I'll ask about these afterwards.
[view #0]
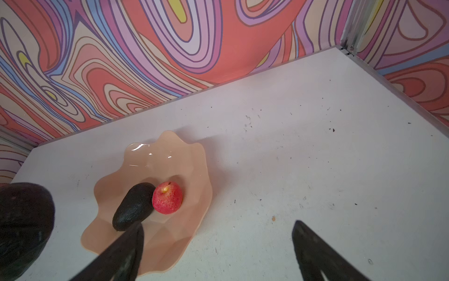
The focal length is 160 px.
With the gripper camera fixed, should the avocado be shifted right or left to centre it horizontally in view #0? right
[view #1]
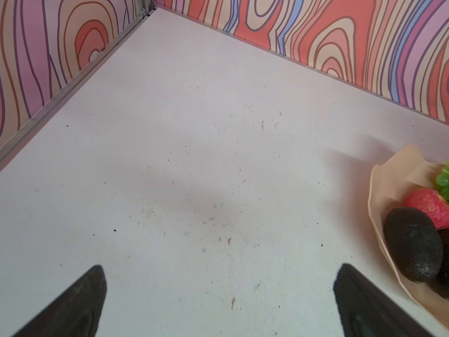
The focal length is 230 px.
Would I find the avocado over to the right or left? right
